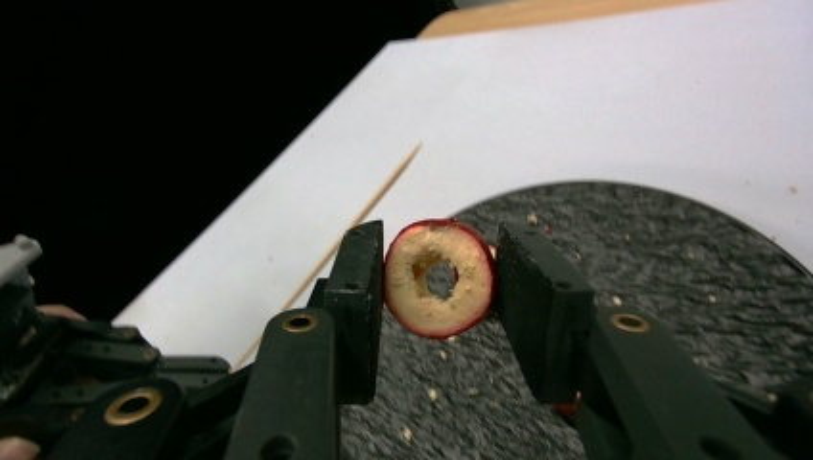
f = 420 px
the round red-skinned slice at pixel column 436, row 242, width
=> 0.9in.
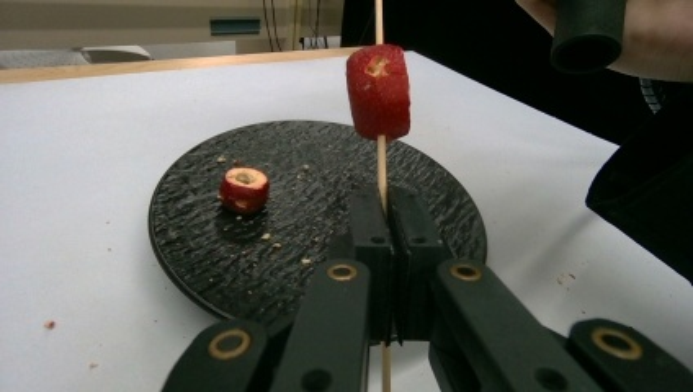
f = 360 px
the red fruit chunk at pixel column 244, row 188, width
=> 1.1in.
